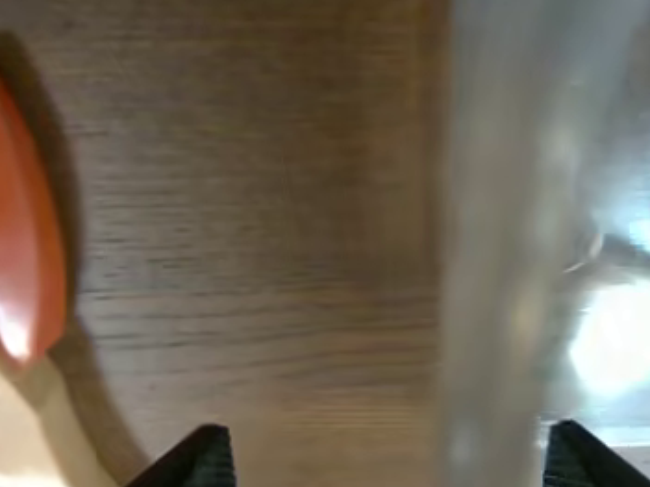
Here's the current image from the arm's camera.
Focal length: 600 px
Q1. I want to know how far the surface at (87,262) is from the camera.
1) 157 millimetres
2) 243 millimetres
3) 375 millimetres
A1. 1)

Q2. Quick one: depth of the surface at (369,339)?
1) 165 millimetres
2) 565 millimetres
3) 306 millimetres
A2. 1)

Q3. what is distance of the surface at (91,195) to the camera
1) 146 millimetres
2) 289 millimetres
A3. 1)

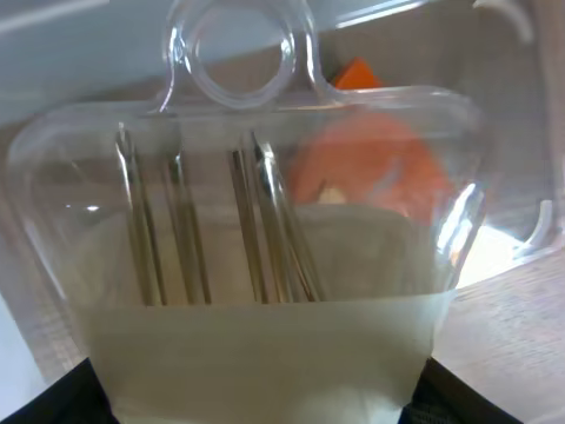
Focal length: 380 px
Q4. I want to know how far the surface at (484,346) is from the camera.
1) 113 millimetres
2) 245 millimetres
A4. 2)

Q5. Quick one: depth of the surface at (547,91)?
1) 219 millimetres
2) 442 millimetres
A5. 1)

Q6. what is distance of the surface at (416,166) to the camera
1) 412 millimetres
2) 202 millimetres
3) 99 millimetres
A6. 2)

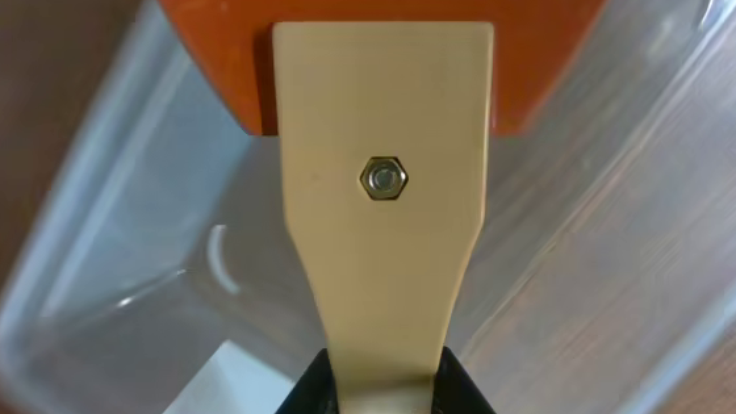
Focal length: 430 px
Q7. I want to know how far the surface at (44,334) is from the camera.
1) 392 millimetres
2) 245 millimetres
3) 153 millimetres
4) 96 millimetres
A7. 3)

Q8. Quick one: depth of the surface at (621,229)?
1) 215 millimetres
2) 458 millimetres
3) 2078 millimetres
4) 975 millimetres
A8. 1)

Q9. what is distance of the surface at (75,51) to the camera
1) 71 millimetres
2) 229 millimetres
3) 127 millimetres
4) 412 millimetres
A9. 2)

